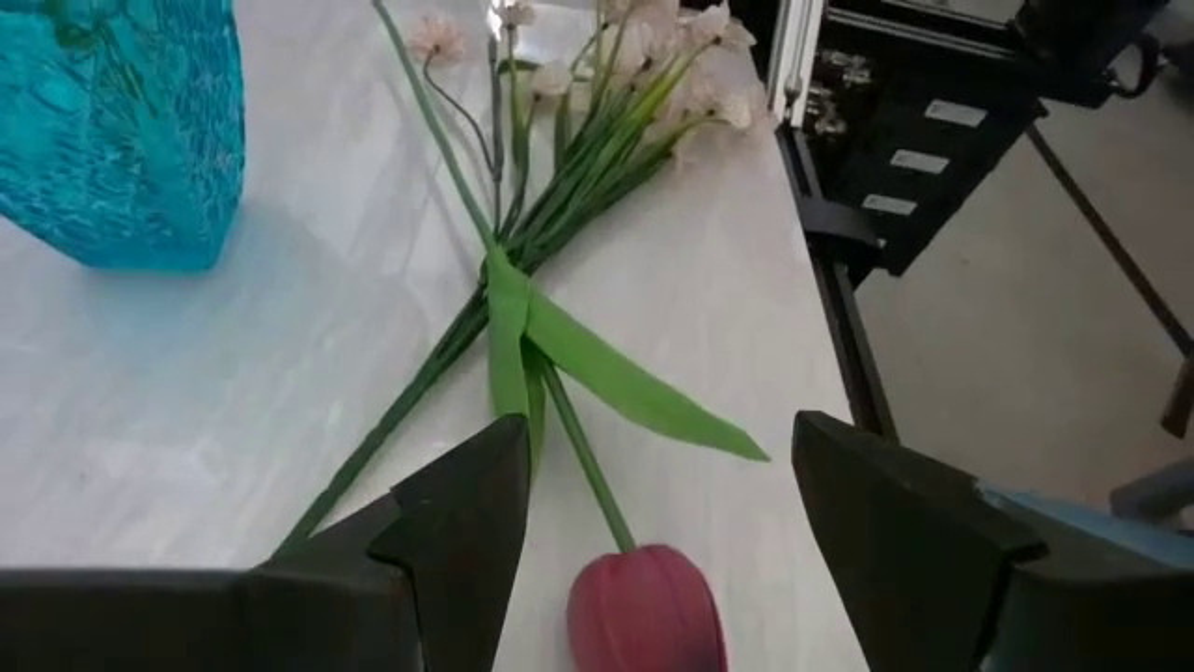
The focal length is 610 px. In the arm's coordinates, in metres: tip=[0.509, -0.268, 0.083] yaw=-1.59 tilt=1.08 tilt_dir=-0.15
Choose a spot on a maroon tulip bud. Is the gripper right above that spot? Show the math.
Maroon tulip bud: pixel (644, 607)
Where the gripper would land: (597, 550)
Offset right in the image ~ 0.009 m
Offset up in the image ~ -0.015 m
Image right, in the arm's axes = (cos(yaw), sin(yaw)) = (cos(-1.59), sin(-1.59)) = (-0.019, -1.000)
Image up, in the arm's axes = (-sin(yaw), cos(yaw)) = (1.000, -0.019)
Move = offset right * image right + offset up * image up = 0.009 * (-0.019, -1.000) + (-0.015) * (1.000, -0.019) = (-0.015, -0.009) m
Goal = tip + move = (0.509, -0.268) + (-0.015, -0.009) = (0.494, -0.277) m
Distance to move = sqrt((-0.015)**2 + (-0.009)**2) = 0.017 m
Lined up (within 0.02 m)? 0.017 < 0.02, so yes
